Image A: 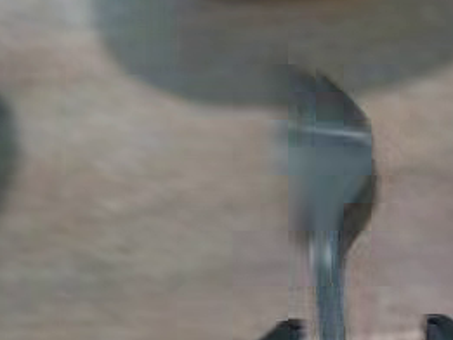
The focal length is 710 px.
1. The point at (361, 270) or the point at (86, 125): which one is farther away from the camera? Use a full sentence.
Of the point at (361, 270) and the point at (86, 125), the more remote from the camera is the point at (86, 125).
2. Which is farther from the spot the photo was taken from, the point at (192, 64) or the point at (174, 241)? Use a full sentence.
From the camera's viewpoint, the farther of the point at (192, 64) and the point at (174, 241) is the point at (192, 64).
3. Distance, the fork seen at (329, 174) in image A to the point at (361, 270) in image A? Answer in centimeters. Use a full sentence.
As the crow flies, the fork seen at (329, 174) in image A to the point at (361, 270) in image A is 2.3 centimeters.
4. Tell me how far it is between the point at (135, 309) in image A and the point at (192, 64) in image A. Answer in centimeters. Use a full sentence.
Between the point at (135, 309) in image A and the point at (192, 64) in image A, the distance is 7.9 centimeters.
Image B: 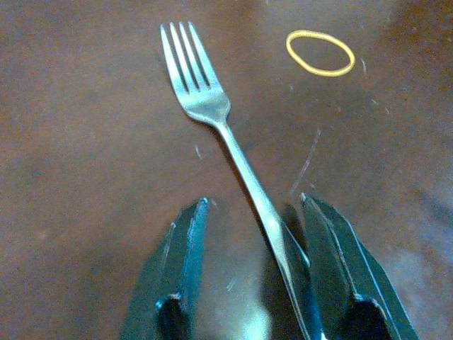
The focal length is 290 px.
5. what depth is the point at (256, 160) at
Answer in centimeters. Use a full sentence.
From where the picture was taken, the point at (256, 160) is about 13.3 centimeters away.
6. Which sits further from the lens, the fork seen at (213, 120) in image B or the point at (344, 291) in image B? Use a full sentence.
Of the point at (344, 291) in image B and the fork seen at (213, 120) in image B, the more remote from the camera is the fork seen at (213, 120) in image B.
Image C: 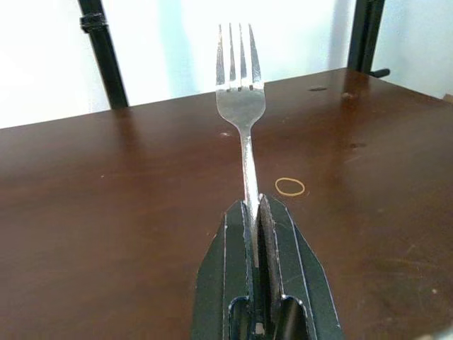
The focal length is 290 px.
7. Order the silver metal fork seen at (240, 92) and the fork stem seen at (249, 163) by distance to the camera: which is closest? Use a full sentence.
Checking the silver metal fork seen at (240, 92) against the fork stem seen at (249, 163), the one with less depth is the fork stem.
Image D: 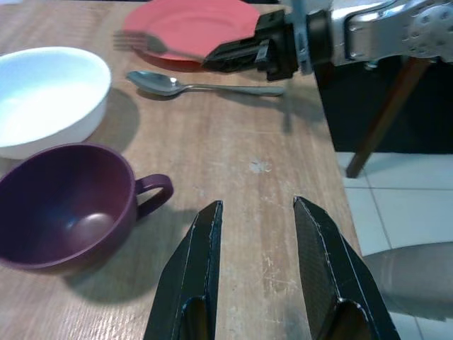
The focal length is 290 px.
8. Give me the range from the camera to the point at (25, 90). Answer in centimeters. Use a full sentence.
The point at (25, 90) sits 32.9 centimeters from the camera.
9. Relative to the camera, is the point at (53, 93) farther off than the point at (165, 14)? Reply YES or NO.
NO
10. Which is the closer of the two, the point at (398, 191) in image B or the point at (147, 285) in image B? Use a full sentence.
Of the point at (398, 191) in image B and the point at (147, 285) in image B, the shallower in depth is the point at (147, 285) in image B.
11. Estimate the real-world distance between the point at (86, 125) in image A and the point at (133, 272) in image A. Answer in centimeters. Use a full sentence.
Taking depth into account, the point at (86, 125) in image A and the point at (133, 272) in image A are 5.4 centimeters apart.
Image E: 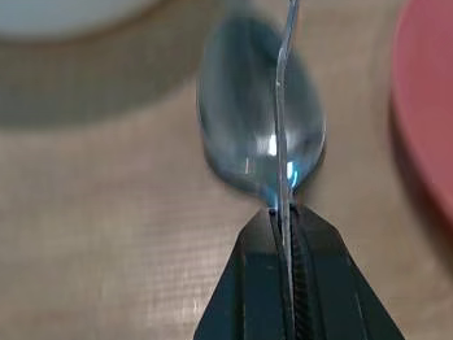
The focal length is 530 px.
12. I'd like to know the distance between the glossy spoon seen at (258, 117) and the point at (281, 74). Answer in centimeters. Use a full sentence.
The distance from the glossy spoon seen at (258, 117) to the point at (281, 74) is 1.4 centimeters.
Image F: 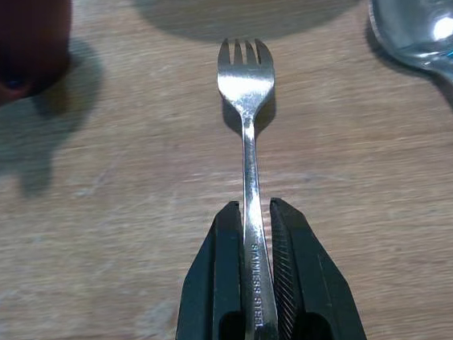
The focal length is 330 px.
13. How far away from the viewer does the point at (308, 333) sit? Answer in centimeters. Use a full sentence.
Looking through the camera, the point at (308, 333) is about 6.8 centimeters away.
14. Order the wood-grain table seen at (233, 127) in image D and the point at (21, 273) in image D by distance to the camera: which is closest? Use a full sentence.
Between the wood-grain table seen at (233, 127) in image D and the point at (21, 273) in image D, the one closer to the camera is the point at (21, 273) in image D.
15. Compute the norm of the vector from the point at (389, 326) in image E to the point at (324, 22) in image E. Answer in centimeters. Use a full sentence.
The point at (324, 22) in image E lies at a distance from the point at (389, 326) in image E of about 12.9 centimeters.
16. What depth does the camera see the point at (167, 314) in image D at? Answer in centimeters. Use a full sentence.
Seen from the camera, the point at (167, 314) in image D lies at a depth of 6.2 centimeters.
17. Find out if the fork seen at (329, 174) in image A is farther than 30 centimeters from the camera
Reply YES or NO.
NO
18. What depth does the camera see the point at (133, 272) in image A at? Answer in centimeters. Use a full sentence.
Looking through the camera, the point at (133, 272) in image A is about 15.8 centimeters away.
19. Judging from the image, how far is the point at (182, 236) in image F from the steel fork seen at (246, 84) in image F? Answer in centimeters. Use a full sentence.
A string stretched from the point at (182, 236) in image F to the steel fork seen at (246, 84) in image F would measure 6.8 centimeters.
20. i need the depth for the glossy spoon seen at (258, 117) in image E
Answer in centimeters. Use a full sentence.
The estimated depth of the glossy spoon seen at (258, 117) in image E from the camera is 14.9 centimeters.
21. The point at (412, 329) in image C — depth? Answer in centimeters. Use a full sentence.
The distance from the camera to the point at (412, 329) in image C comes out to 20.0 centimeters.
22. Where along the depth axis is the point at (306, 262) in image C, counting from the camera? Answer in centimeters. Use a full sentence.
Along the camera's viewing axis, the point at (306, 262) in image C is 7.5 centimeters out.
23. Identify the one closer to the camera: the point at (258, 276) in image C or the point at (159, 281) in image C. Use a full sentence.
Between the point at (258, 276) in image C and the point at (159, 281) in image C, the one closer to the camera is the point at (258, 276) in image C.
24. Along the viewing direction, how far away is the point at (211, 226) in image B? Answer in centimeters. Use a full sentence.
The range from the camera to the point at (211, 226) in image B is 11.7 centimeters.
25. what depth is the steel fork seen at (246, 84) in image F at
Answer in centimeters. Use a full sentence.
The z-distance from the camera to the steel fork seen at (246, 84) in image F is 13.8 centimeters.
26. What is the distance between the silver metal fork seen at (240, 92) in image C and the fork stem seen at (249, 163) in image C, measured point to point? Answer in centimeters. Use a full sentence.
The real-world distance between the silver metal fork seen at (240, 92) in image C and the fork stem seen at (249, 163) in image C is approximately 4.2 centimeters.
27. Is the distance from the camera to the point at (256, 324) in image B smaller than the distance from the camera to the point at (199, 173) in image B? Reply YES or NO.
YES
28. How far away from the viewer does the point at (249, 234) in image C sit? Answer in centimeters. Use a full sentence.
The distance from the camera to the point at (249, 234) in image C is 8.6 centimeters.
